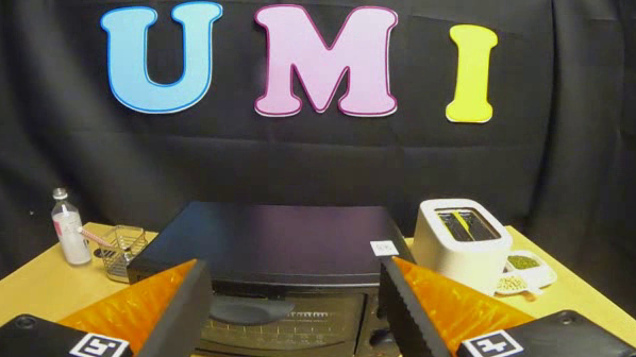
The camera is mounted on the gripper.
### Estimate how far from the lens the spot at pixel (319,152) is.
86.3 cm

### Distance from the closed toaster oven at (280,289) to the spot at pixel (319,152)?
56.5 cm

### Of the spot at pixel (379,183) and the closed toaster oven at (280,289), which has the smaller depth?
The closed toaster oven at (280,289)

